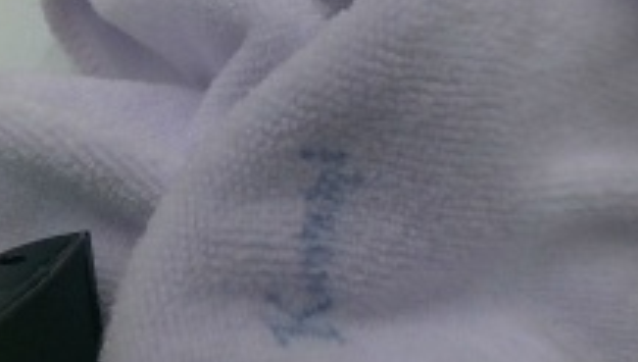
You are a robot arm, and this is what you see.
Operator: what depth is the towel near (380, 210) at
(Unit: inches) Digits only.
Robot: 3.7
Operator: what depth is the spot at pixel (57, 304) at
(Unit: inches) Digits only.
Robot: 3.4
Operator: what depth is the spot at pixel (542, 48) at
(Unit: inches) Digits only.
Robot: 3.8
